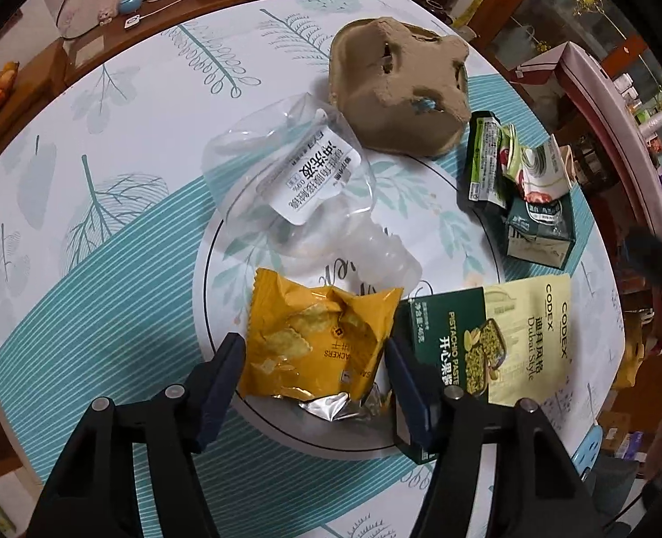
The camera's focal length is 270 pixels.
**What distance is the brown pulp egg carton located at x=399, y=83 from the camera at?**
roughly 0.115 metres

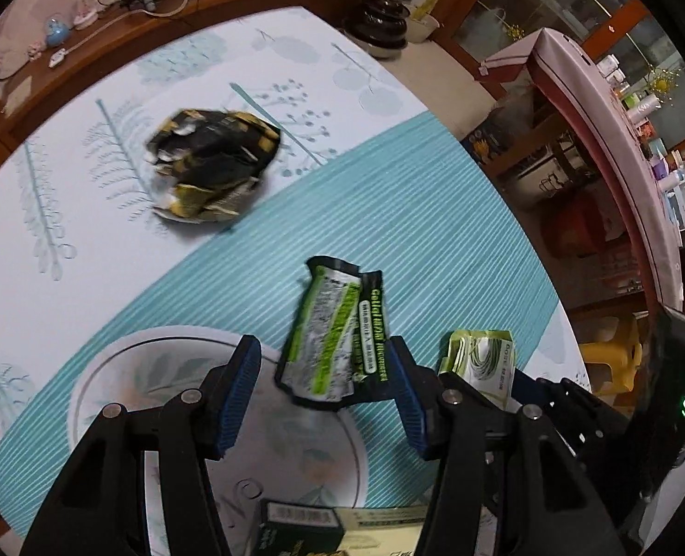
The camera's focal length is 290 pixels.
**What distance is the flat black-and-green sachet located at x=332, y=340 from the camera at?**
roughly 0.157 metres

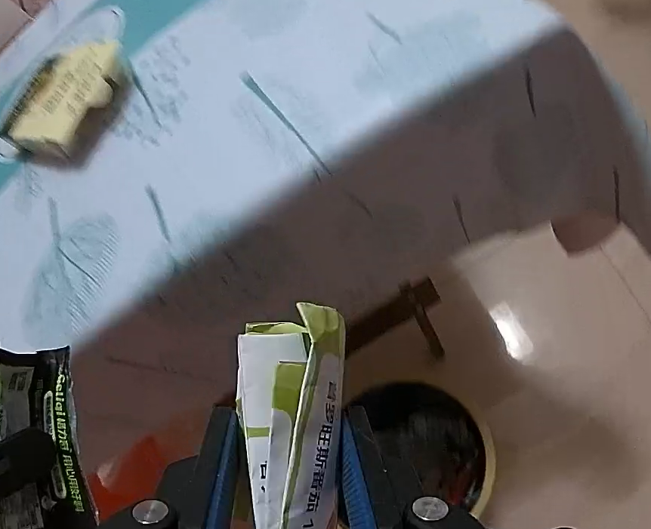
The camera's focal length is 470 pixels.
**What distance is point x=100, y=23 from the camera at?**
roughly 0.424 metres

